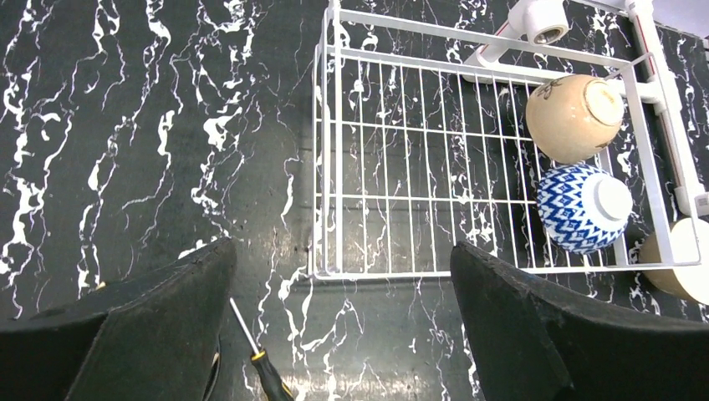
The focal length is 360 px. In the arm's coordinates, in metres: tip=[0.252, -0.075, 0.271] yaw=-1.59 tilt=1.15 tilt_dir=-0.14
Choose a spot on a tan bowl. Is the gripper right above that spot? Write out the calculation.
Tan bowl: pixel (574, 104)
Going straight down, the gripper lands at: (281, 278)
Offset right in the image ≈ 0.321 m
Offset up in the image ≈ 0.200 m
Image right, in the arm's axes = (cos(yaw), sin(yaw)) = (cos(-1.59), sin(-1.59)) = (-0.019, -1.000)
Image up, in the arm's axes = (-sin(yaw), cos(yaw)) = (1.000, -0.019)
Move = offset right × image right + offset up × image up = 0.321 × (-0.019, -1.000) + 0.200 × (1.000, -0.019) = (0.194, -0.325) m
Goal = tip + move = (0.252, -0.075) + (0.194, -0.325) = (0.446, -0.400) m
Distance to move = √(0.194² + (-0.325)²) = 0.378 m
Lined up (within 0.02 m)? 0.378 ≥ 0.02, so no
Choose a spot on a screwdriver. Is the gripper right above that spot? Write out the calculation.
Screwdriver: pixel (274, 384)
Going straight down, the gripper lands at: (281, 278)
Offset right in the image ≈ -0.003 m
Offset up in the image ≈ -0.103 m
Image right, in the arm's axes = (cos(yaw), sin(yaw)) = (cos(-1.59), sin(-1.59)) = (-0.019, -1.000)
Image up, in the arm's axes = (-sin(yaw), cos(yaw)) = (1.000, -0.019)
Move = offset right × image right + offset up × image up = -0.003 × (-0.019, -1.000) + (-0.103) × (1.000, -0.019) = (-0.103, 0.005) m
Goal = tip + move = (0.252, -0.075) + (-0.103, 0.005) = (0.149, -0.070) m
Distance to move = √((-0.103)² + 0.005²) = 0.103 m
Lined up (within 0.02 m)? 0.103 ≥ 0.02, so no
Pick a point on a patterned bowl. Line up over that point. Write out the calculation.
Patterned bowl: pixel (584, 200)
Going straight down, the gripper lands at: (281, 278)
Offset right in the image ≈ 0.327 m
Offset up in the image ≈ 0.087 m
Image right, in the arm's axes = (cos(yaw), sin(yaw)) = (cos(-1.59), sin(-1.59)) = (-0.019, -1.000)
Image up, in the arm's axes = (-sin(yaw), cos(yaw)) = (1.000, -0.019)
Move = offset right × image right + offset up × image up = 0.327 × (-0.019, -1.000) + 0.087 × (1.000, -0.019) = (0.081, -0.329) m
Goal = tip + move = (0.252, -0.075) + (0.081, -0.329) = (0.333, -0.404) m
Distance to move = √(0.081² + (-0.329)²) = 0.339 m
Already lined up (within 0.02 m)? 0.339 ≥ 0.02, so no
